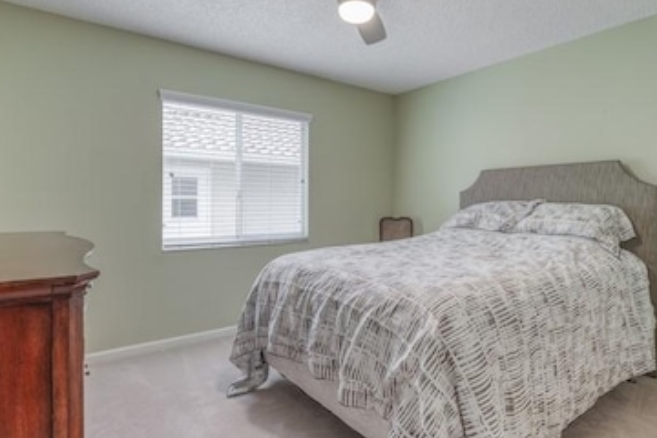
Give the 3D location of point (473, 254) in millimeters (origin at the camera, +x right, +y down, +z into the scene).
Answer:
(864, 204, 2431)

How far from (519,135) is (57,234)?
3.26m

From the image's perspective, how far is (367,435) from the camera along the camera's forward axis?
1.81m

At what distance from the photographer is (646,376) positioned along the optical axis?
103 inches

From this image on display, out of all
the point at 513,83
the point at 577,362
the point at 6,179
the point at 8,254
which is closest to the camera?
the point at 8,254

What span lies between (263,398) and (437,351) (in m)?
1.44

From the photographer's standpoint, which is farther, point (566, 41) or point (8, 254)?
point (566, 41)

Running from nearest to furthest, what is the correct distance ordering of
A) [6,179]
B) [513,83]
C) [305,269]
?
[305,269] < [6,179] < [513,83]

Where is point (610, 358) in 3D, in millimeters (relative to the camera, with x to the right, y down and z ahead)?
(1481, 724, 2119)

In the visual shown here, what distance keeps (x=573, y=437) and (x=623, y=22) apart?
2657mm

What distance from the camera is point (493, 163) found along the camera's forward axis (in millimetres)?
3688

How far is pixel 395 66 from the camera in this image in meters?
3.80

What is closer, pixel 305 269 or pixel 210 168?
pixel 305 269

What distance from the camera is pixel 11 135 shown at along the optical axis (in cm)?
295

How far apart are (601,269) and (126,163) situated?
3.22 meters

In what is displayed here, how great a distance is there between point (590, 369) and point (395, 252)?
46.2 inches

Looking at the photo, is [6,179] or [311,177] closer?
[6,179]

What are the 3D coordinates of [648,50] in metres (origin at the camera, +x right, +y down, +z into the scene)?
(2.16, -1.13, 2.64)

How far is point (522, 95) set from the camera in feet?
11.3

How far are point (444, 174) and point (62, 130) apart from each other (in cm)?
314

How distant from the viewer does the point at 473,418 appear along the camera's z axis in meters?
1.43

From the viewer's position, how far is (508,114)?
11.7ft

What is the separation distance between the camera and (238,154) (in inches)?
150
